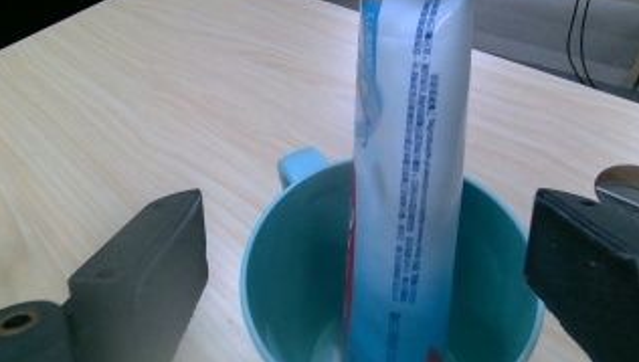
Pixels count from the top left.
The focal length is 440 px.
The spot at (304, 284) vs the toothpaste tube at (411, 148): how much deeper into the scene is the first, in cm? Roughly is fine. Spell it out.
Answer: seven centimetres
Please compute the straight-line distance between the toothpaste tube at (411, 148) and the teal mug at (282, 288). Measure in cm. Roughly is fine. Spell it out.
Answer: eight centimetres
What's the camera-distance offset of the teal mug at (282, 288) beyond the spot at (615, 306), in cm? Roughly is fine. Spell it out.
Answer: nine centimetres
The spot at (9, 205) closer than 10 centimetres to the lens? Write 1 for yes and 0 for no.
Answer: 0
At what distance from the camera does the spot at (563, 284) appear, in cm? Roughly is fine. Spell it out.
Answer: eight centimetres
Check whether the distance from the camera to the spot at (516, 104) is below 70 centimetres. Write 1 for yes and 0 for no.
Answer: 1
